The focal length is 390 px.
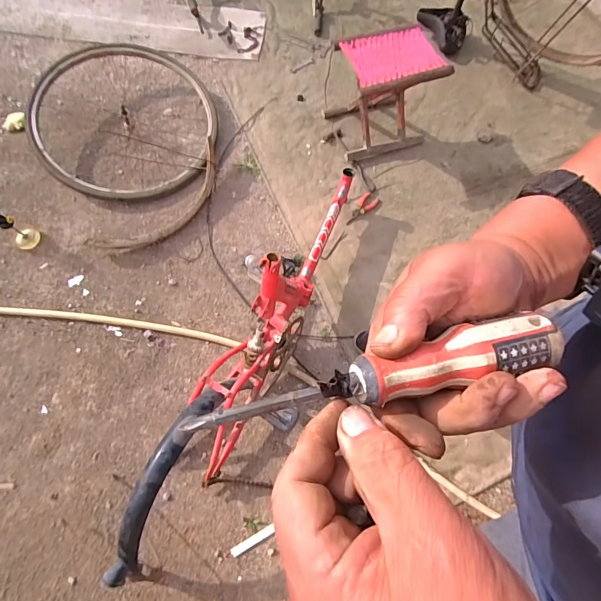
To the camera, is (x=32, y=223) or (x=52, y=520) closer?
(x=52, y=520)

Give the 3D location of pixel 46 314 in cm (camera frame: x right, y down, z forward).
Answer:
(-74.0, 4.2, 114.5)

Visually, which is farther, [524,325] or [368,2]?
[368,2]

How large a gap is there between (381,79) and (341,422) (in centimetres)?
125.8

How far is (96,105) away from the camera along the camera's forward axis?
1436 millimetres

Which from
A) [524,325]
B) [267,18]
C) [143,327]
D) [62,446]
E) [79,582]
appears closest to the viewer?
[524,325]

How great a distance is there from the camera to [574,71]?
5.157 feet

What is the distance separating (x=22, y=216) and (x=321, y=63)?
1.250 m

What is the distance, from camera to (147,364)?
3.729 feet

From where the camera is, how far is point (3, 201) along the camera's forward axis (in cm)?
128.8

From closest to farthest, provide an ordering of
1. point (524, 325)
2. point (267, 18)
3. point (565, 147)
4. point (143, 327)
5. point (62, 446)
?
point (524, 325) → point (62, 446) → point (143, 327) → point (565, 147) → point (267, 18)

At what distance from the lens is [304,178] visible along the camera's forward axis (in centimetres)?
134.2

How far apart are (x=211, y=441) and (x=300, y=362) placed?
1.082 feet

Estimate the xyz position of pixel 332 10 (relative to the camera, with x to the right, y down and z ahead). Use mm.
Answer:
(142, -1277, 1728)

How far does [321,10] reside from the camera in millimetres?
1717

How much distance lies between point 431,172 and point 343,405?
1.417 m

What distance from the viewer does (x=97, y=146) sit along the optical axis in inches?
54.18

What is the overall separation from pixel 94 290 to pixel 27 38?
113.8cm

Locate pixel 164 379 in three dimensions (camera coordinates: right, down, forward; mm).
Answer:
(-388, 224, 1119)

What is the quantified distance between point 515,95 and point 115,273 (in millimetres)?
1636

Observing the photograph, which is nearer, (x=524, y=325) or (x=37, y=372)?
(x=524, y=325)

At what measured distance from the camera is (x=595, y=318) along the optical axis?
229mm

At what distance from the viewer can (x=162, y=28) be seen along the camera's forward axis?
5.388 ft
